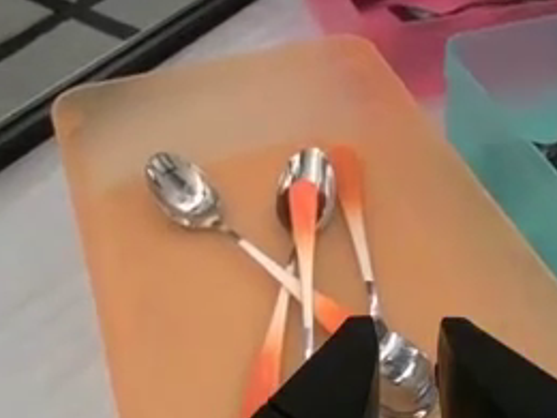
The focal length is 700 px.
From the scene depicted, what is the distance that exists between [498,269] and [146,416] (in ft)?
0.580

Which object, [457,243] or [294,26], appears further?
[294,26]

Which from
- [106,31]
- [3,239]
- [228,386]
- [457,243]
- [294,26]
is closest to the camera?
[228,386]

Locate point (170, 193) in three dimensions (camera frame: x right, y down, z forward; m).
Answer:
(-0.059, -0.008, 0.393)

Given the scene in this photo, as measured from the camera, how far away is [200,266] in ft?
1.243

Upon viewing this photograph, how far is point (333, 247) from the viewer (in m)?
0.385

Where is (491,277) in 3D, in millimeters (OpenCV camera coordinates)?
(105, 34, 334)

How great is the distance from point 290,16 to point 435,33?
151mm

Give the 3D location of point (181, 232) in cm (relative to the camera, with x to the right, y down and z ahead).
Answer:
(-5.3, 1.3, 39.5)

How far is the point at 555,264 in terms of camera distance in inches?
13.94

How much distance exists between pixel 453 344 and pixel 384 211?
314 millimetres

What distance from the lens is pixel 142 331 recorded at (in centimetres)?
35.1

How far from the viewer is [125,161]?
0.415 metres

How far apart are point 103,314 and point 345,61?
217 mm

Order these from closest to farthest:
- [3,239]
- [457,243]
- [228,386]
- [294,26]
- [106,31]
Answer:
[228,386] < [457,243] < [3,239] < [294,26] < [106,31]

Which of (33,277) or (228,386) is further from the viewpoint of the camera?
(33,277)

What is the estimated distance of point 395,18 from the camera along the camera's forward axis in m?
0.539

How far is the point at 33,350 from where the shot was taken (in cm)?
35.0

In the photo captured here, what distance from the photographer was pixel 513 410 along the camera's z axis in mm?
71

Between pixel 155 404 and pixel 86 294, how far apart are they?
0.079 m

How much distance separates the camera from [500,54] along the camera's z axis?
43.1 centimetres

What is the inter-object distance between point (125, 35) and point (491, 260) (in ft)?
6.106
